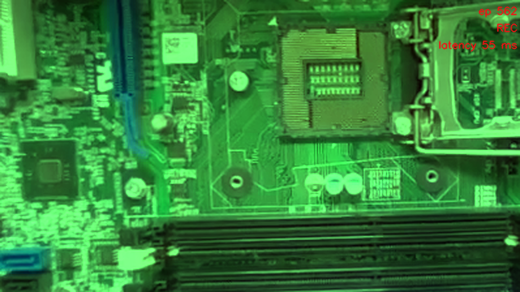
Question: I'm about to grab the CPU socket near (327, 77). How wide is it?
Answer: 3.9 centimeters.

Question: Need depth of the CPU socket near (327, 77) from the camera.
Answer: 19.4 centimeters.

